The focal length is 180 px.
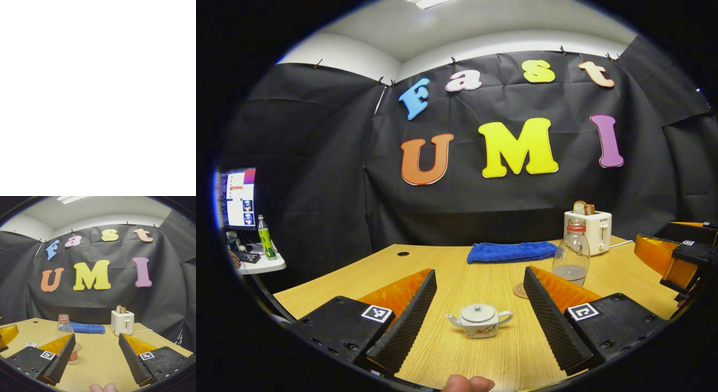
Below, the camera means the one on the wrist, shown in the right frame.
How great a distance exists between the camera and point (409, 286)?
0.11 meters

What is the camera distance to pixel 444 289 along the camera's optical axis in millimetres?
382

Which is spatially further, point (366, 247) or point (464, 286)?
point (366, 247)

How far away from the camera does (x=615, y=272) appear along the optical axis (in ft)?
0.89

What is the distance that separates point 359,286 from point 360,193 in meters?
0.69

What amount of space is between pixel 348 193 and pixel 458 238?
66.9 centimetres

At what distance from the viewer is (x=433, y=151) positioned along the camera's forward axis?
2.860ft

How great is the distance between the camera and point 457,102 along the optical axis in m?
0.85

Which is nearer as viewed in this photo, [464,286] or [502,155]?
[464,286]

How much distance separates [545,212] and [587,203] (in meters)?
0.20

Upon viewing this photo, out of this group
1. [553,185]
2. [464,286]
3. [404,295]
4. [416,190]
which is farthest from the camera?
[416,190]

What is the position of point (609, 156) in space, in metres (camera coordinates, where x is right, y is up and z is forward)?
(0.662, 0.212, 0.525)

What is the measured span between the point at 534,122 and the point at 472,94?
412mm

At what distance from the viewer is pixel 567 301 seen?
0.232 ft

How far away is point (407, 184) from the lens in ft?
2.90

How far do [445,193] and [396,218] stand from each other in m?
0.33

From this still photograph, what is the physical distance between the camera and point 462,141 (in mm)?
814

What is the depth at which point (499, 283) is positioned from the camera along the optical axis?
389 millimetres

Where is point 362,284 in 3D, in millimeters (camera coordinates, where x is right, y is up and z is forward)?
(-280, -277, 381)

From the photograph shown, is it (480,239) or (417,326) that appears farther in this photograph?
(480,239)

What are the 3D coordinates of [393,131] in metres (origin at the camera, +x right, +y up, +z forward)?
(-0.400, 0.452, 0.962)

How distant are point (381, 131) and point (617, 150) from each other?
51.73 inches

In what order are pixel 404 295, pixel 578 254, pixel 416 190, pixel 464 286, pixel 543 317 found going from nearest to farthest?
pixel 543 317 → pixel 404 295 → pixel 578 254 → pixel 464 286 → pixel 416 190
